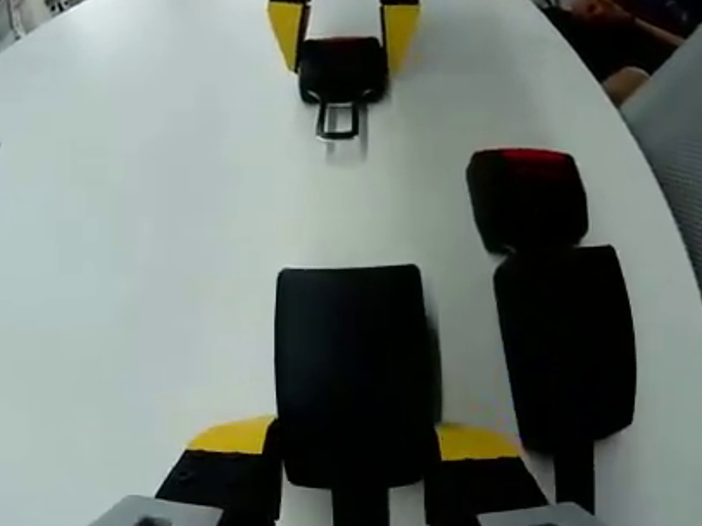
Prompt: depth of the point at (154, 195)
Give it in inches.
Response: From the viewpoint of this photo, the point at (154, 195) is 7.3 inches away.

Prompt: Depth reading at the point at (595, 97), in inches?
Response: The point at (595, 97) is at a depth of 8.5 inches.

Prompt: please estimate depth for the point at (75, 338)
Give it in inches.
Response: From where the picture was taken, the point at (75, 338) is about 5.9 inches away.

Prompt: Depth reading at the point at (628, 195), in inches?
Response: The distance between the lens and the point at (628, 195) is 7.0 inches.

